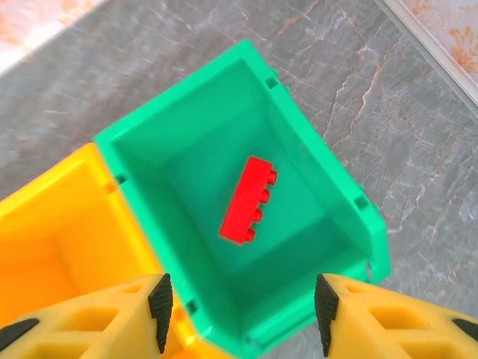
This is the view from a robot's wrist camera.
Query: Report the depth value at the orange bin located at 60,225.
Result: ~25.3 centimeters.
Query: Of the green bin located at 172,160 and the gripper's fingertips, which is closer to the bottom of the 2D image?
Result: The gripper's fingertips.
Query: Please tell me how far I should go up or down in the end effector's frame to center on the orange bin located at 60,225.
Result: 7.6 centimeters down.
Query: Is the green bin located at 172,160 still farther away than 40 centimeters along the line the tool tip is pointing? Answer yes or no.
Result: No.
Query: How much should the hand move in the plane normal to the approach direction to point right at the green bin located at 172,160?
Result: 6.2 centimeters left, 2.8 centimeters down.
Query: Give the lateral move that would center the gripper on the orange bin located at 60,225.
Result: 15.9 centimeters left.
